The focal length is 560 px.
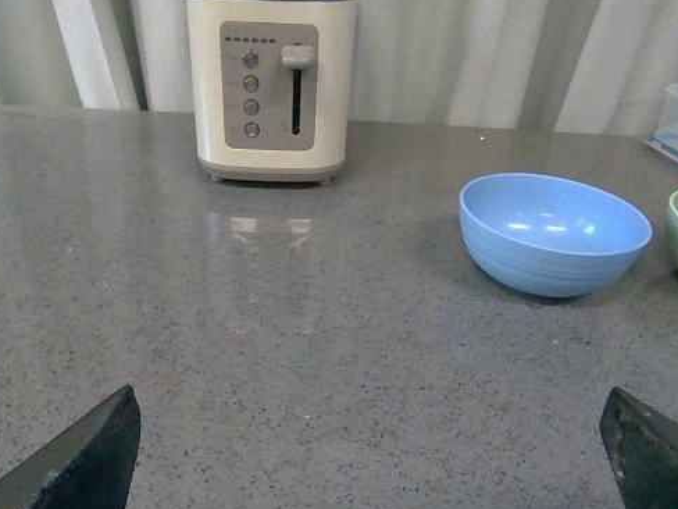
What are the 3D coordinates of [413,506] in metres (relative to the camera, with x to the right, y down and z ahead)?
(0.034, 0.115, 0.246)

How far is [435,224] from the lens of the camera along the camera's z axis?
20.17 inches

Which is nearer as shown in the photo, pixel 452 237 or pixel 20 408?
pixel 20 408

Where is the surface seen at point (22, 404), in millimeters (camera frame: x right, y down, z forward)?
(-171, 81, 286)

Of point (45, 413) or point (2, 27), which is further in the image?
point (2, 27)

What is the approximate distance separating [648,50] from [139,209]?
67.5 centimetres

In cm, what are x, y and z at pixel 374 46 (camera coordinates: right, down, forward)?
(4.5, -26.8, 73.7)

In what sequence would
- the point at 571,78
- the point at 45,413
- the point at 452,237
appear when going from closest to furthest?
the point at 45,413
the point at 452,237
the point at 571,78

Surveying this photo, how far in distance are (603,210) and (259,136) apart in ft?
0.988

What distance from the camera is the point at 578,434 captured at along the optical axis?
0.293 meters

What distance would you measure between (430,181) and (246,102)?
0.713ft

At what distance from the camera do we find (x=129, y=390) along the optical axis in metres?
0.095

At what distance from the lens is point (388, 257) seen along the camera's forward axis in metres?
0.452

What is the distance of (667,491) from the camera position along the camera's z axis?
84 mm

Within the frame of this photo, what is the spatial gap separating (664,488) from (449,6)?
2.415 feet

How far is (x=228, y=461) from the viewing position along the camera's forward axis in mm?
262

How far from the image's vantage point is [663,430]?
0.087 metres

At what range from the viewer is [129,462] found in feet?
0.303

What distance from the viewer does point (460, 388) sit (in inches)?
12.56

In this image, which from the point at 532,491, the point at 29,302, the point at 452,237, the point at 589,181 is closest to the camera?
the point at 532,491

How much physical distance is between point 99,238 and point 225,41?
7.86 inches

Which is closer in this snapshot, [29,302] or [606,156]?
[29,302]

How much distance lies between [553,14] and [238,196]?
485mm
